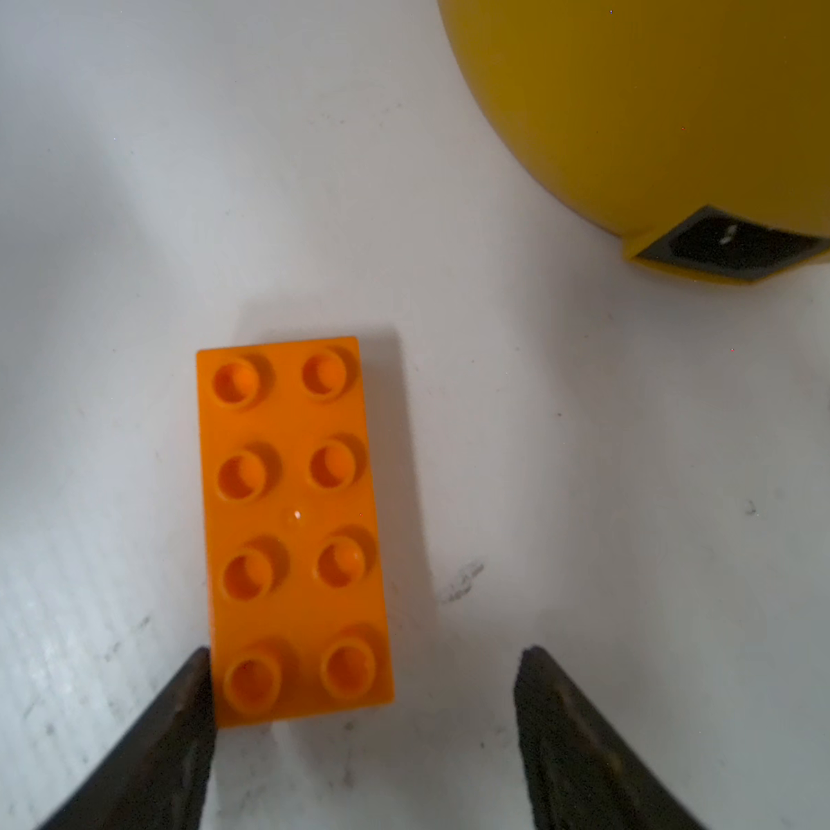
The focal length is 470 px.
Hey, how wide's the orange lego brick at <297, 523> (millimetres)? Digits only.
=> 31
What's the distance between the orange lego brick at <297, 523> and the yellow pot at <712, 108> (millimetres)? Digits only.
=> 97
